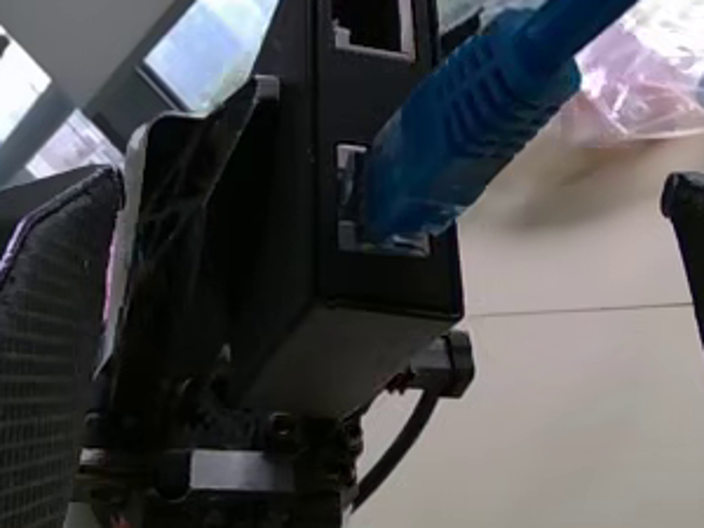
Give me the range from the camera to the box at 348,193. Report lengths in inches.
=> 4.5 in
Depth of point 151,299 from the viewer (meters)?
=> 0.162 m
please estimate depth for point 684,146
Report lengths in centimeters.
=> 49.7 cm
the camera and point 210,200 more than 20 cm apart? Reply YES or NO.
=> NO
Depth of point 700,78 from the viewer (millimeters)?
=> 469 mm
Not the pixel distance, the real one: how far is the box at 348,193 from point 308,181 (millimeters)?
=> 5 mm
